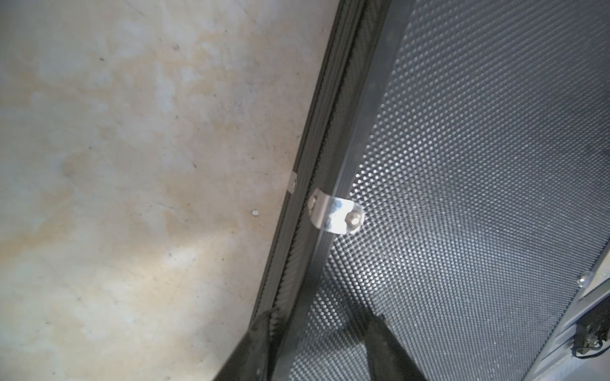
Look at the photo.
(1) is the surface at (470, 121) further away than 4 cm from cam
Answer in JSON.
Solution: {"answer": true}
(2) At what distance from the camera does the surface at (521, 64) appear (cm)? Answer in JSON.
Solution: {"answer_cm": 7.8}
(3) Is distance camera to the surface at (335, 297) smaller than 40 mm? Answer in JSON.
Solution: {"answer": false}
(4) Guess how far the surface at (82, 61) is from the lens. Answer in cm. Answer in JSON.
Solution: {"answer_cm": 8.6}
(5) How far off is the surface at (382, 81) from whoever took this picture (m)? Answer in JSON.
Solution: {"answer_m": 0.062}
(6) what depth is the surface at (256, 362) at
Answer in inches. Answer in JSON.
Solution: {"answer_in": 2.8}
